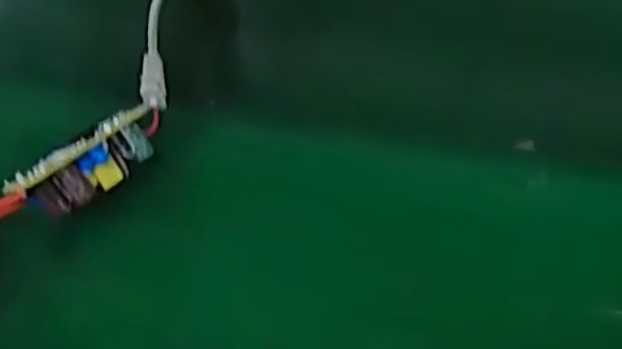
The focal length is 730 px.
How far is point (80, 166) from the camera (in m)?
0.286
